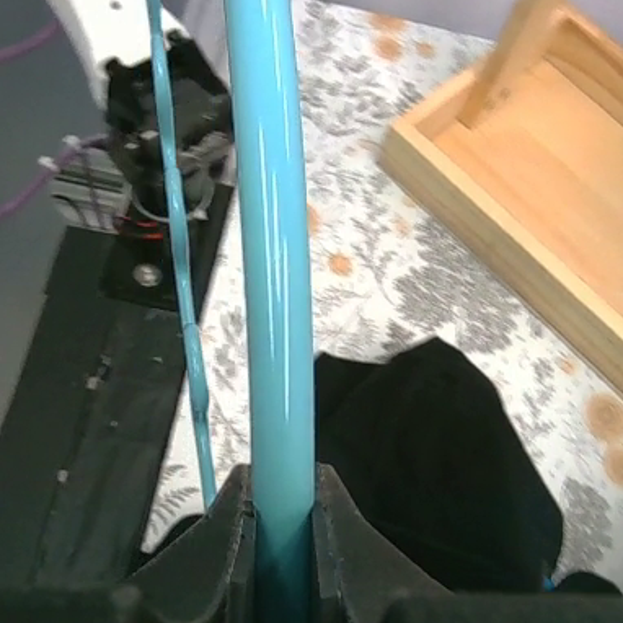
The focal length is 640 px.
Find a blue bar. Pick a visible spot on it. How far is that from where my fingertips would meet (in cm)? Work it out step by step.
Where the fingertips would meet: at (288, 479), depth ≈ 14.9 cm
Blue bar: at (263, 59), depth ≈ 10.6 cm
Ahead = object depth - fingertip depth = 10.6 - 14.9 = -4.3 cm
Right of the fingertips ≈ -0.4 cm
Down from the fingertips ≈ -7.5 cm
Total distance = sqrt(ahead^2 + right^2 + down^2) = sqrt((-4.3)^2 + (-0.4)^2 + (-7.5)^2) = 8.7 cm
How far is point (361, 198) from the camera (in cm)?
56.2
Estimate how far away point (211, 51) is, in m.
0.597
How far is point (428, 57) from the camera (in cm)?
62.3
